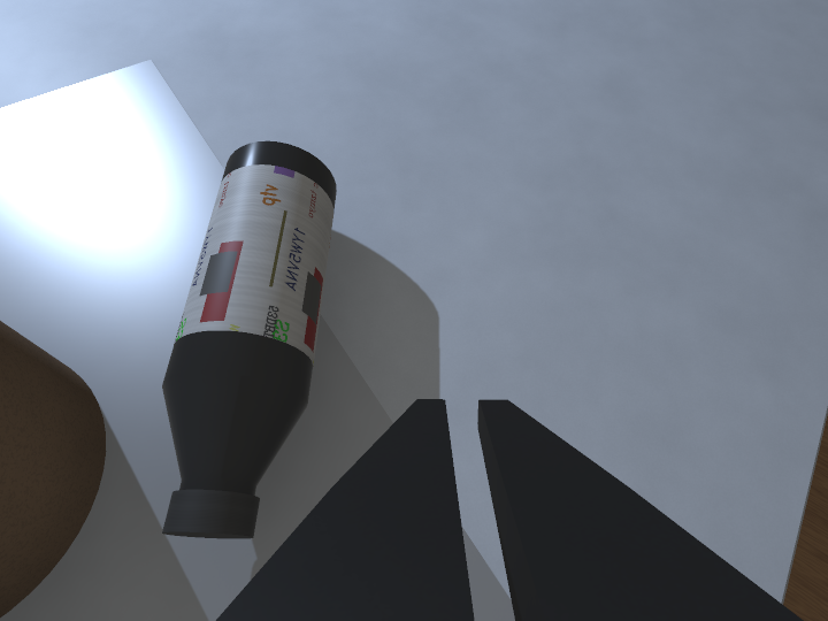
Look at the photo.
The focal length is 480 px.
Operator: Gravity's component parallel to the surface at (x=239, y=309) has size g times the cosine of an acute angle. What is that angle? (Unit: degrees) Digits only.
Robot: 84
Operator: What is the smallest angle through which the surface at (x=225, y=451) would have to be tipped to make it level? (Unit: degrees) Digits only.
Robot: 30
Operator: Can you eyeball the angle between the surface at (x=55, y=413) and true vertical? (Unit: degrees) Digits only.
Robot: 1
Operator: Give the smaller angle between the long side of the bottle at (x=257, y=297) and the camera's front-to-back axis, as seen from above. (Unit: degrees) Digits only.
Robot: 3
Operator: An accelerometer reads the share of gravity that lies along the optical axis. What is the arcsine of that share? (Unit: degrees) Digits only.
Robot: 61
